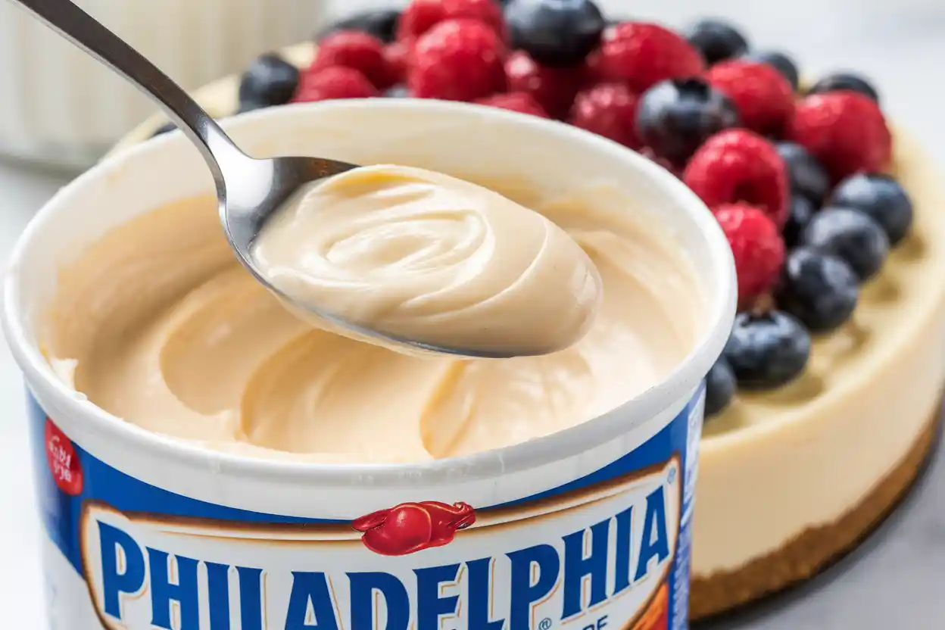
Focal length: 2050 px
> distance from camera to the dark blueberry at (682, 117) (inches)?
approx. 13.1 in
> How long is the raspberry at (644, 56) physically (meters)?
approx. 0.019 m
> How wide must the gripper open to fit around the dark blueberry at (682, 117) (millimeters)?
approx. 16 mm
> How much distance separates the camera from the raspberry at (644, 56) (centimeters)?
approx. 35.1 cm
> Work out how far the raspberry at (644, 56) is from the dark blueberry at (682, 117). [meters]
approx. 0.023 m
